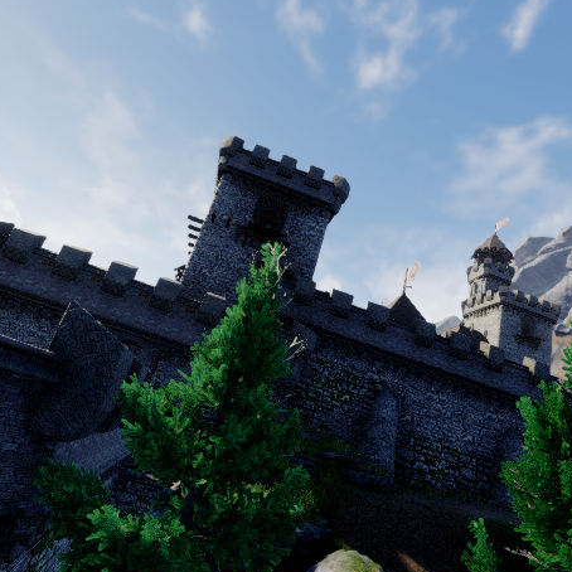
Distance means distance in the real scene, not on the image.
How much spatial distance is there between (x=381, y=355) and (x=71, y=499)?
26794 millimetres

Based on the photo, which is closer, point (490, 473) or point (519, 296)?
point (490, 473)

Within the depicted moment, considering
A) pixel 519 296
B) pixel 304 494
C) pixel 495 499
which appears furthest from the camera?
pixel 519 296

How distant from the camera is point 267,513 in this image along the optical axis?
5.87 meters

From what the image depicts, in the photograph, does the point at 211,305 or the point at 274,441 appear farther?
the point at 211,305

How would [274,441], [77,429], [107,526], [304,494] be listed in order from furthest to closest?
[304,494] > [77,429] > [274,441] > [107,526]

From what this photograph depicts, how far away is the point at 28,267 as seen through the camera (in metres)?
23.7

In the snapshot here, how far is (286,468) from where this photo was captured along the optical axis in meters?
18.8

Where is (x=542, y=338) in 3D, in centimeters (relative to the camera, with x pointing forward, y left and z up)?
(6947, -4318, -886)

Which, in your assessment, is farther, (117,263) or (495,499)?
(495,499)

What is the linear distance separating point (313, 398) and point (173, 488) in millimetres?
22108

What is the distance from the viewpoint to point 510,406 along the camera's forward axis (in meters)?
31.9

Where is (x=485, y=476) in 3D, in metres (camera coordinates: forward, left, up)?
(29.76, -14.49, -13.90)

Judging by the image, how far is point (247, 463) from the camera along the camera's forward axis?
19.6ft

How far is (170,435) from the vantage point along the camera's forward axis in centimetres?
590

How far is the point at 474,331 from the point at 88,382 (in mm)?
52319

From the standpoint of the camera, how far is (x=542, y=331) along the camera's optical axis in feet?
229

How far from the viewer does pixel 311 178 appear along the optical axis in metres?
34.9

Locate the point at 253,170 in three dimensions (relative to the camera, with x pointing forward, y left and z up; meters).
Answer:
(34.37, 2.78, 9.82)

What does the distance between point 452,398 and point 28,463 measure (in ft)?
99.1

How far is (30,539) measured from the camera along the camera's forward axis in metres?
8.56

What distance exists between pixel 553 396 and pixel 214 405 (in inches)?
218

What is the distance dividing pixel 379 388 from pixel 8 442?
26.6 m
